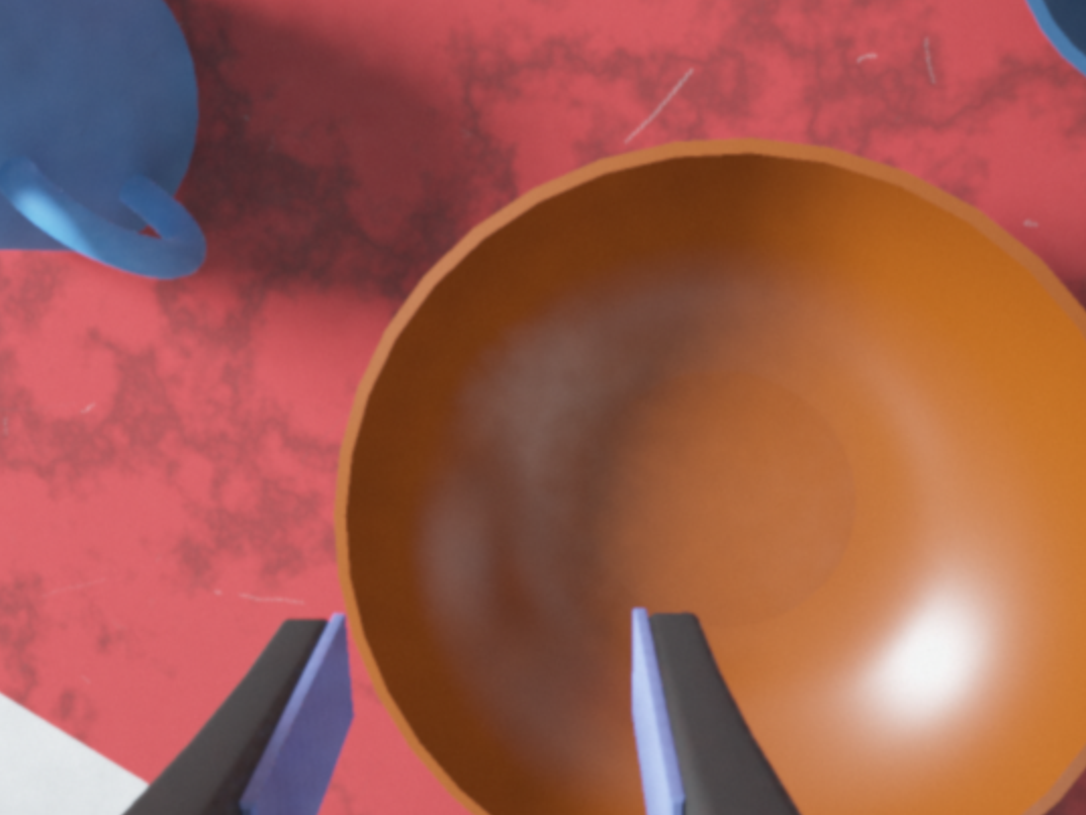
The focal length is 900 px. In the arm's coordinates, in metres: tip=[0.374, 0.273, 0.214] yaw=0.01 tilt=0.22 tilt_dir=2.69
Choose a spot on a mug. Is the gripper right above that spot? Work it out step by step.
Mug: at (49, 104)
Going straight down, the gripper lands at: (628, 441)
Error right in the image ≈ -0.130 m
Error up in the image ≈ 0.087 m
Image right, in the arm's axes = (cos(yaw), sin(yaw)) = (cos(0.01), sin(0.01)) = (1.000, 0.010)
Image up, in the arm's axes = (-sin(yaw), cos(yaw)) = (-0.010, 1.000)
Move = error right * image right + error up * image up = -0.130 * (1.000, 0.010) + 0.087 * (-0.010, 1.000) = (-0.131, 0.086) m
New position = tip + move = (0.374, 0.273) + (-0.131, 0.086) = (0.243, 0.359) m
Length of the move = sqrt((-0.131)^2 + 0.086^2) = 0.157 m
Lined up (within 0.02 m)? 0.157 >= 0.02, so no
